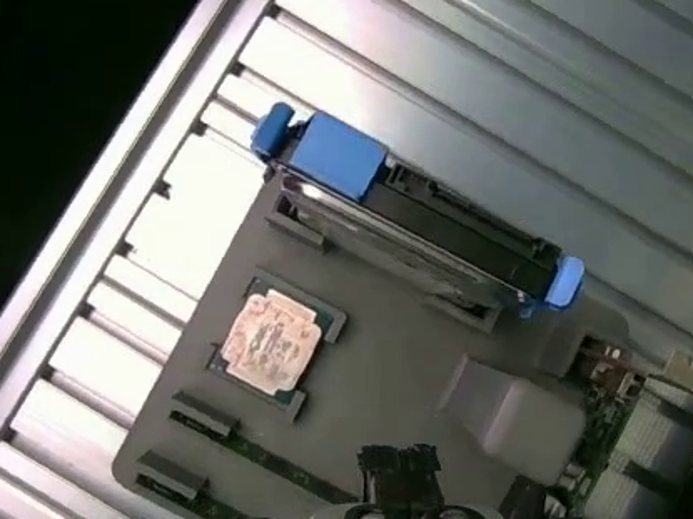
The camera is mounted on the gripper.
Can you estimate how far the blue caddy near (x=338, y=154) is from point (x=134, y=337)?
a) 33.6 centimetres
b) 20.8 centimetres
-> b)
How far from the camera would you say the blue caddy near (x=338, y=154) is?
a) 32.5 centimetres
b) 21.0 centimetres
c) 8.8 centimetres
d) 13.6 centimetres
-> b)
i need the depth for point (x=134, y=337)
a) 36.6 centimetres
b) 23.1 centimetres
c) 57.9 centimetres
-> a)
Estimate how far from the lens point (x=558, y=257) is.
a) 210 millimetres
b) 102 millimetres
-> a)
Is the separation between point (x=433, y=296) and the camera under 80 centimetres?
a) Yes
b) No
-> a)
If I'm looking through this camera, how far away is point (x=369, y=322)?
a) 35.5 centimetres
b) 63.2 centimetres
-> a)
